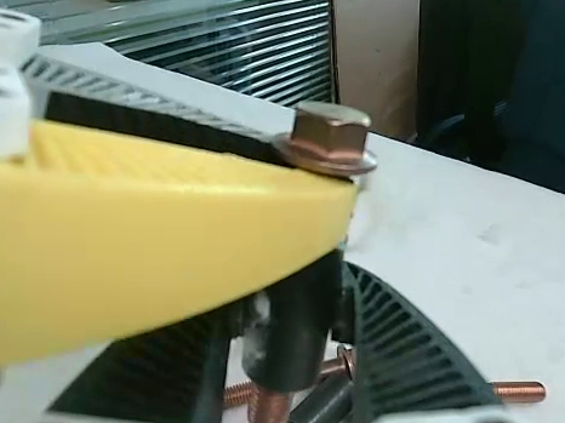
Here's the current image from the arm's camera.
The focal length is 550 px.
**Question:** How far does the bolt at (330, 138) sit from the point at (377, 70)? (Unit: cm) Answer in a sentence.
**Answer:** A straight line from the point at (377, 70) to the bolt at (330, 138) would be 118.6 cm long.

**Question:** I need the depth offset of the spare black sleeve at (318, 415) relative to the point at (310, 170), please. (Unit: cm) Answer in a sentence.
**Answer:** The spare black sleeve at (318, 415) is more remote from the camera than the point at (310, 170) by 14.5 cm.

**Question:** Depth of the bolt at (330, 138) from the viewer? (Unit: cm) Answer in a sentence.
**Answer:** Relative to the camera, the bolt at (330, 138) sits at a depth of 8.8 cm.

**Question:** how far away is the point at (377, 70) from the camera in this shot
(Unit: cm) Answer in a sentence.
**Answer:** The point at (377, 70) has a depth from the camera of 121.6 cm.

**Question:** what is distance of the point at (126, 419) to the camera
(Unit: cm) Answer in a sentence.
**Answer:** The point at (126, 419) sits 8.3 cm from the camera.

